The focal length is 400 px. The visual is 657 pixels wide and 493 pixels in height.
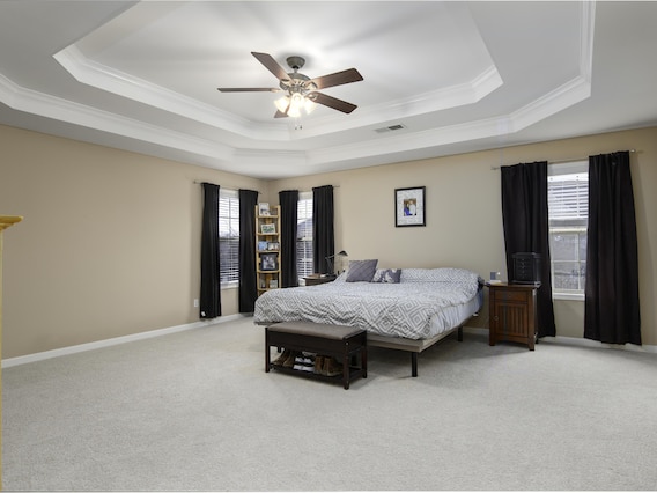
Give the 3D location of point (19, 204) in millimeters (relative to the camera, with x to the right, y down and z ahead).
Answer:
(-3274, -447, 4395)

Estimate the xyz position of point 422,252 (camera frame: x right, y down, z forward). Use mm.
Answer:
(1395, 95, 5908)

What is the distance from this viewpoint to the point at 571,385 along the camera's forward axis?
3290mm

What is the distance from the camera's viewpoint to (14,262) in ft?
14.4

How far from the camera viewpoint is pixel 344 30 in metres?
3.21

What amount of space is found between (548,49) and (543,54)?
0.29 feet

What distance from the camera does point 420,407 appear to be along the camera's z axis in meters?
2.93

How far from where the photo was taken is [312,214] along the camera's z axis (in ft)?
22.9

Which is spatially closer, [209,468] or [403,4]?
[209,468]

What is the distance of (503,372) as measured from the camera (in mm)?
3720

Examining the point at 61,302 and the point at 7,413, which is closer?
the point at 7,413

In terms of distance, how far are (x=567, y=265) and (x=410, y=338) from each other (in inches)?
105

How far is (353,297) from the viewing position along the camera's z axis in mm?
4037

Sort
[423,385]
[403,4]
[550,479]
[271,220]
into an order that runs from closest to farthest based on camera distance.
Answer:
[550,479] < [403,4] < [423,385] < [271,220]

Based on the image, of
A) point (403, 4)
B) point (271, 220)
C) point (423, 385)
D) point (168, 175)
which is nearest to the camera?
point (403, 4)

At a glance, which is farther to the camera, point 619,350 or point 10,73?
point 619,350

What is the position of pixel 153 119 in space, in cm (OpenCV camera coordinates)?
(-201, -146, 471)

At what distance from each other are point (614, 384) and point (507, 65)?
9.35 feet

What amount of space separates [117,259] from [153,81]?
7.73ft

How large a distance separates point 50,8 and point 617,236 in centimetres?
547

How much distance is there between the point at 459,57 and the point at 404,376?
2940 mm

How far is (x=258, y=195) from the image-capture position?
729 centimetres

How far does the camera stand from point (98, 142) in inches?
198
